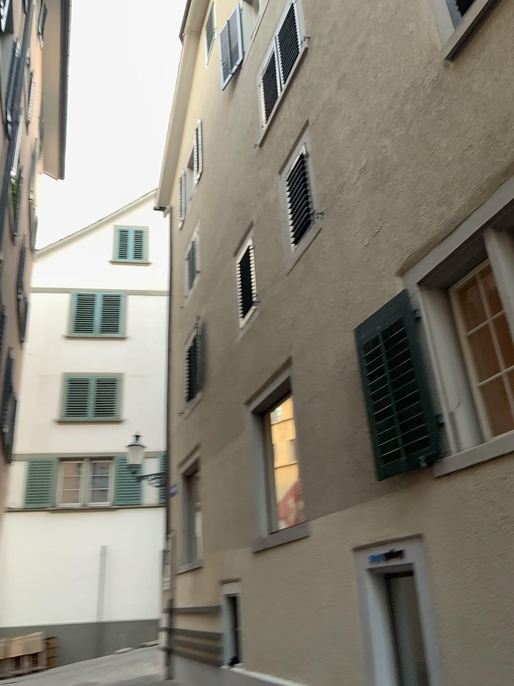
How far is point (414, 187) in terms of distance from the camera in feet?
15.2

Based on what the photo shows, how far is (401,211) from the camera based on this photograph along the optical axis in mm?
4758

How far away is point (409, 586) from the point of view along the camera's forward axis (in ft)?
14.1

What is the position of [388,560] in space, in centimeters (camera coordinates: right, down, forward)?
(104, 174, 457)

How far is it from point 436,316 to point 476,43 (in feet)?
6.51

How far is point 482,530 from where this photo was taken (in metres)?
3.62

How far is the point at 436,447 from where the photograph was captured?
4.12 metres

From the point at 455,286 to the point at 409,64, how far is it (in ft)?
6.04

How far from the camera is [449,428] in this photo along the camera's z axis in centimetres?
414

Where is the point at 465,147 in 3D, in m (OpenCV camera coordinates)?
(1.49, -1.38, 4.11)

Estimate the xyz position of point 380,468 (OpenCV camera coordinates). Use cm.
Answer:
(99, 104, 467)

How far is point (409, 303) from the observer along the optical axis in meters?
4.58

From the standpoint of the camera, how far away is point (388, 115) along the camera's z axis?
4906mm

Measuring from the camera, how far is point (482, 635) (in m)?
3.53
